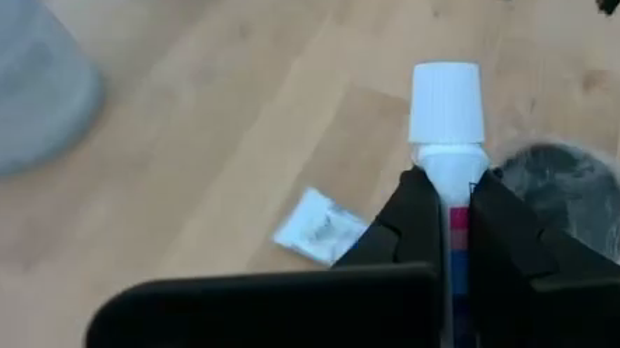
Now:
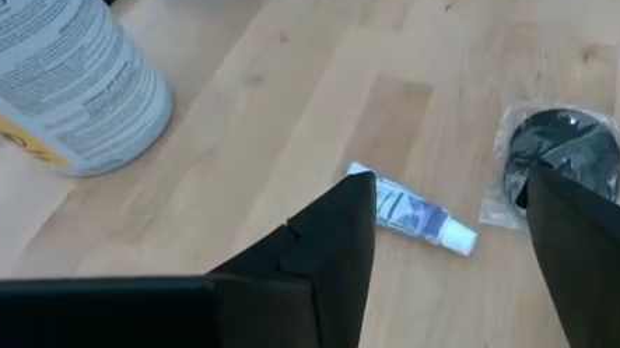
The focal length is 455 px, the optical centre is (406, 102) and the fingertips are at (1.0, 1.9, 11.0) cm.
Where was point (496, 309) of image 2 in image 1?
out of view
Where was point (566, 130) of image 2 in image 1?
[562, 169]
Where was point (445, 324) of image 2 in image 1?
out of view
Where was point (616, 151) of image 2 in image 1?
[619, 199]
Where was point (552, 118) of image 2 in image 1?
[547, 153]
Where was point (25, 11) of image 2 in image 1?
out of view
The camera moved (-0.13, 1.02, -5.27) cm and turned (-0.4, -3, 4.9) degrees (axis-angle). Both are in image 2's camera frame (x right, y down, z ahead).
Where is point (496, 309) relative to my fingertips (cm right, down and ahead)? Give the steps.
In image 1: out of view, so can't triangulate
Depth ≈ 26.6 cm
Right of the camera = (x - centre x) * depth / focal length = (496 - 406) * 26.6 / 455 = 5.3 cm
Down from the camera = (y - centre y) * depth / focal length = (309 - 102) * 26.6 / 455 = 12.1 cm
From the fingertips = (right, down, depth) - fingertips = (5.3, 12.1, 26.6) - (1.0, 1.9, 11.0) = (4.3, 10.2, 15.6) cm
Between the fingers? no
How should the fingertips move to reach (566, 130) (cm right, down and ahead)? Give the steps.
In image 1: (562, 169)
Lens distortion: small
Corrected for the turn = (562, 169) rotated by (0.4, 3, -4.9) degrees = (594, 152)
Disparity in x = 594 - 566 = 28 px
Pixels from centre = 594 - 406 = 188 px
Depth = (focal length * move right - pixels from centre * move ahead) / disparity = (455 * (-0.13) - 188 * (-5.27)) / 28 = (-59.15 - (-990.76)) / 28 = 931.61 / 28 = 33.3 cm
Right of the camera = (x - centre x) * depth / focal length = (566 - 406) * 33.3 / 455 = 11.7 cm
Down from the camera = (y - centre y) * depth / focal length = (130 - 102) * 33.3 / 455 = 2.0 cm
From the fingertips = (right, down, depth) - fingertips = (11.7, 2.0, 33.3) - (1.0, 1.9, 11.0) = (10.7, 0.1, 22.3) cm
Between the fingers? no
